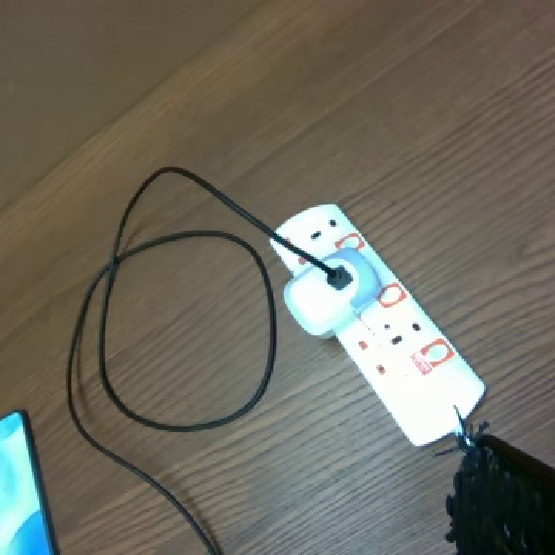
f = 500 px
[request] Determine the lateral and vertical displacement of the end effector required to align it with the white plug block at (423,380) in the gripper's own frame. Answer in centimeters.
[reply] right: 14.3 cm; down: 14.7 cm
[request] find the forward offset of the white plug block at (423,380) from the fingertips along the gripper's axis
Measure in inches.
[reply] about 8.9 in
